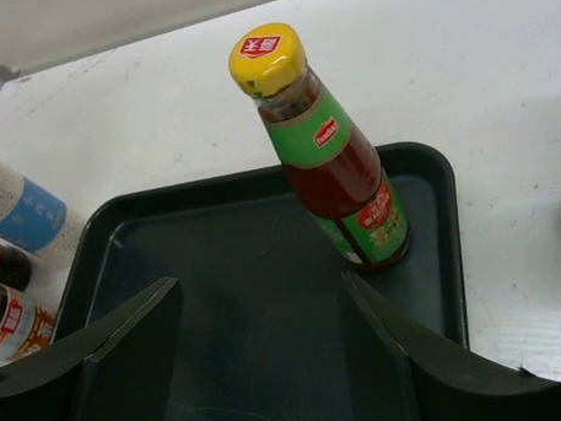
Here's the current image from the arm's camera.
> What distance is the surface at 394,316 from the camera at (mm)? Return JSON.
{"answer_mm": 105}
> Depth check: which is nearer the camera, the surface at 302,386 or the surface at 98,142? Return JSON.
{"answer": "surface at 302,386"}
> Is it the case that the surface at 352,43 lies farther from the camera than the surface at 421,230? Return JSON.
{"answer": true}
